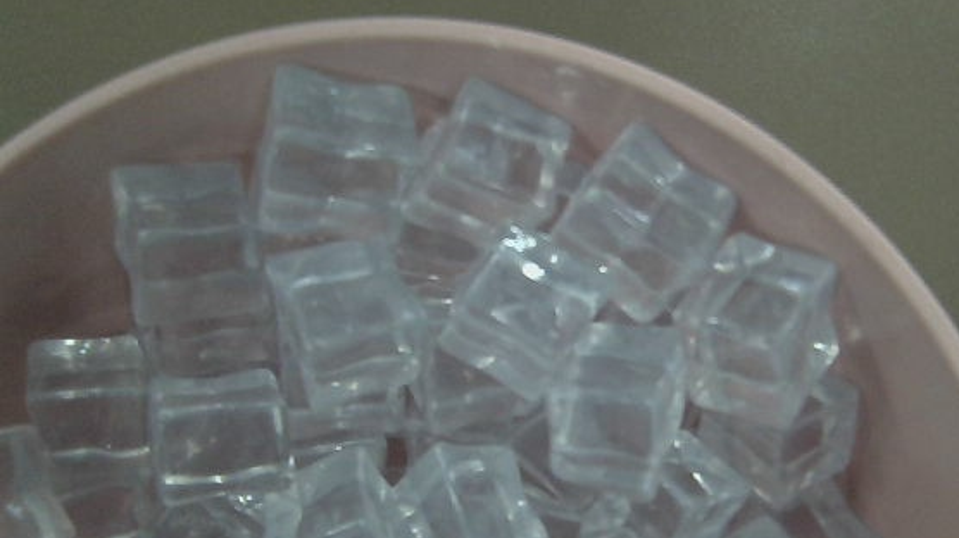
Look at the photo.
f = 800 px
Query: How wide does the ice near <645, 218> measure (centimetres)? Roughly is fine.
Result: 3 cm
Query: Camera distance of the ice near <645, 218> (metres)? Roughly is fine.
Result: 0.15 m
